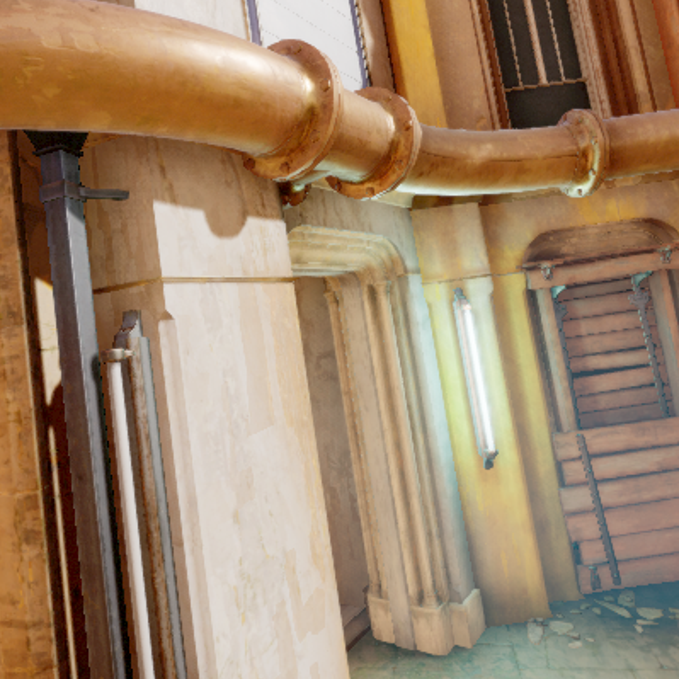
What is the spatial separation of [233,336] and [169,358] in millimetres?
417

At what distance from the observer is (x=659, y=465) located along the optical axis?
18.8ft

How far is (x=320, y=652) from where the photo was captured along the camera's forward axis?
123 inches

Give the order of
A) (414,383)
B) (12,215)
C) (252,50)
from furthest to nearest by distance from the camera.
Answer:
(414,383) → (252,50) → (12,215)

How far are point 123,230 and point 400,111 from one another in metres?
1.96

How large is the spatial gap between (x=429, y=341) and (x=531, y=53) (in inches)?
145

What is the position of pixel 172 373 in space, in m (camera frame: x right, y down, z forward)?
(-0.78, 0.15, 2.49)

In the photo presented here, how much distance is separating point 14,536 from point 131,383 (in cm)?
78

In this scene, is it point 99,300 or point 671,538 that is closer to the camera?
point 99,300

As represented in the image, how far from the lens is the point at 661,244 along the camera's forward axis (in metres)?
5.99

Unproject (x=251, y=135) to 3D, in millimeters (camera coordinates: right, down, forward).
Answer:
(-433, -994, 2521)

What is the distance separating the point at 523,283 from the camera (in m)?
5.65

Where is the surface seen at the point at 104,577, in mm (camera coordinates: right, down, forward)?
(-968, 963, 2237)

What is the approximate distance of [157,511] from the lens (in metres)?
2.40

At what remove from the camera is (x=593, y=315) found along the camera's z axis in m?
6.10

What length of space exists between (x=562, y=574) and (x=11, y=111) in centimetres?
589

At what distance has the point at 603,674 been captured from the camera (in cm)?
457

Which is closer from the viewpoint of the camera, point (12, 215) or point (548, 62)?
point (12, 215)

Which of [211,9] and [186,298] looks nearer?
[186,298]

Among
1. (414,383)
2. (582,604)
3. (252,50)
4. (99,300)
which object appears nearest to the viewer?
(252,50)

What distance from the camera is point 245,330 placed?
289cm

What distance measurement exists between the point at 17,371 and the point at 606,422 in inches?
217

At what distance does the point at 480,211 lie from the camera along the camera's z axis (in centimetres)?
561
